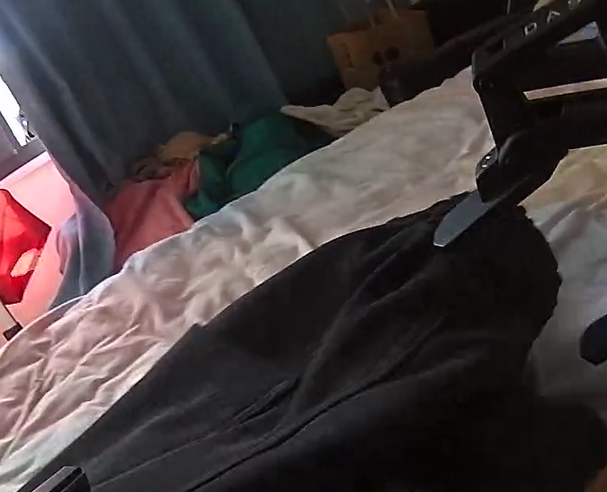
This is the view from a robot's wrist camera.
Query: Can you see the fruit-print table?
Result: No
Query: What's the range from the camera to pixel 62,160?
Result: 141.5 cm
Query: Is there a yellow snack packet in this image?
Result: No
